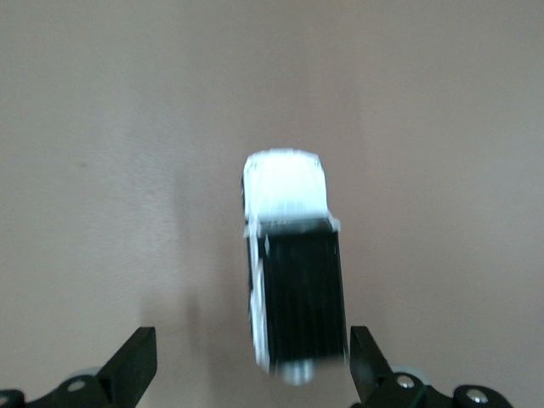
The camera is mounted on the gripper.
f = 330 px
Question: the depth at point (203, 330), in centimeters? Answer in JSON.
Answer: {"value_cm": 20.4}

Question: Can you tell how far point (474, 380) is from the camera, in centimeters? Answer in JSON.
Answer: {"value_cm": 22.6}

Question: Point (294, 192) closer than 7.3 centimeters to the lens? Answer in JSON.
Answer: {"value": false}

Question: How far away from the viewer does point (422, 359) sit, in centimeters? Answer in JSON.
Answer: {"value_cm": 22.2}

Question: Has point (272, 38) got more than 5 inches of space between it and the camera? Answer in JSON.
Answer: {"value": true}

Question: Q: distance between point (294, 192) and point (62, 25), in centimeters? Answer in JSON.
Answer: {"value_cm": 19.3}

